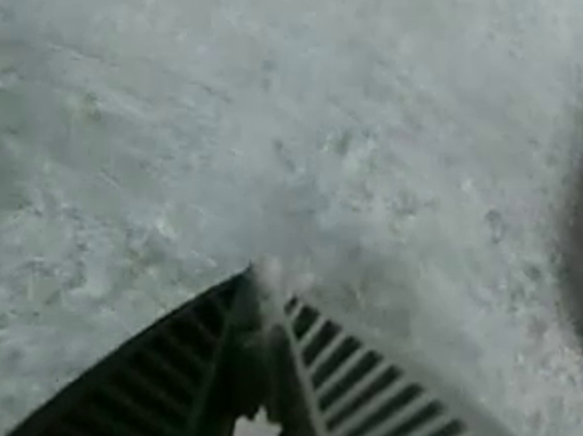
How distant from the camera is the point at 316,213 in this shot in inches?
12.60

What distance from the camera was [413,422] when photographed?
0.098 metres

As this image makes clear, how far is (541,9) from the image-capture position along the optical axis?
40.0 centimetres

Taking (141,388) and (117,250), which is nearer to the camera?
(141,388)

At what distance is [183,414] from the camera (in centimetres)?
10.3

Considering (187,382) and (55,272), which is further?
(55,272)

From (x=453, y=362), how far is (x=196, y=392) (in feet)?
0.713

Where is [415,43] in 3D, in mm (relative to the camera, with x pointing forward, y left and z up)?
(368, -51, 72)

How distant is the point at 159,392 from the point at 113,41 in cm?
24.1

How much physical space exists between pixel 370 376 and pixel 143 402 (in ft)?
0.086

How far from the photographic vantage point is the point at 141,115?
31.6cm

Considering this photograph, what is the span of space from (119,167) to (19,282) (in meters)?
0.051

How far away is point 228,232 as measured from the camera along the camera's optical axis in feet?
1.008

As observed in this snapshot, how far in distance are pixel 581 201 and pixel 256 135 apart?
135mm

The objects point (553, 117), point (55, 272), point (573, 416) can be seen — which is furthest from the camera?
point (553, 117)

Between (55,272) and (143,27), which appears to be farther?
(143,27)

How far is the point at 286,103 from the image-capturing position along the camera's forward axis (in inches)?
13.26

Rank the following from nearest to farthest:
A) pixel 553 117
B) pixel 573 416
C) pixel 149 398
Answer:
pixel 149 398
pixel 573 416
pixel 553 117

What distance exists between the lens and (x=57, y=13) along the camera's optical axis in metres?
0.324

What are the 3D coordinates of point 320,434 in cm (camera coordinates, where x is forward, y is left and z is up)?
(10.0, -0.3, -2.3)

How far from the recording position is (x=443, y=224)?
1.098 feet

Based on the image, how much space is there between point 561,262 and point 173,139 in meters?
0.153

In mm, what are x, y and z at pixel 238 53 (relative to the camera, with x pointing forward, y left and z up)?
(340, 20, 62)
